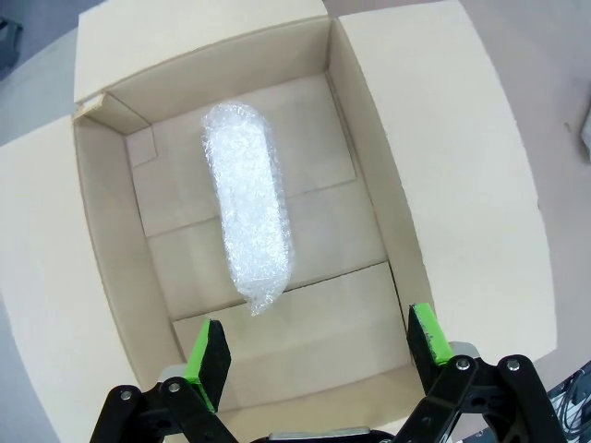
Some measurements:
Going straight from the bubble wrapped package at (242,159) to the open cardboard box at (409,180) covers 131 millimetres.
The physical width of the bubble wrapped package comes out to 55 millimetres.
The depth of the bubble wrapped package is 263 millimetres.
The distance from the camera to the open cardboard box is 237 millimetres.
